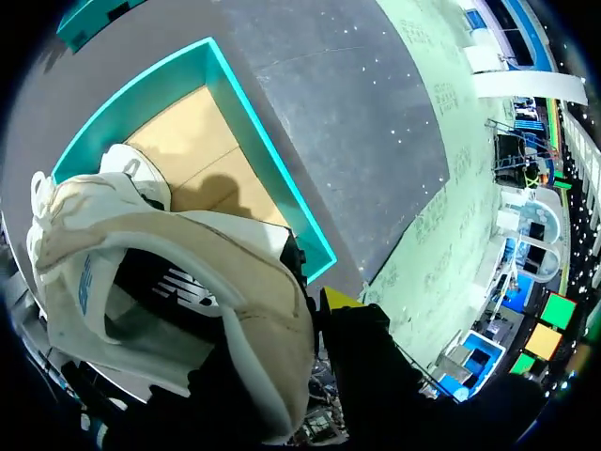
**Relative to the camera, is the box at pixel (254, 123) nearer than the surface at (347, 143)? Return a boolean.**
True

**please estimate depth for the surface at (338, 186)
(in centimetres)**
The depth is 133.1 centimetres.

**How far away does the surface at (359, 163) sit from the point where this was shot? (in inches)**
53.7 inches, roughly.

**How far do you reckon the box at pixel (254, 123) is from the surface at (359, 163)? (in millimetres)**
Looks like 1272 millimetres.

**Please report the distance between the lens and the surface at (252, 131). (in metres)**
Roughly 0.227 metres.

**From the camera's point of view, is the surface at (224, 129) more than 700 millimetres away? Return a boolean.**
False

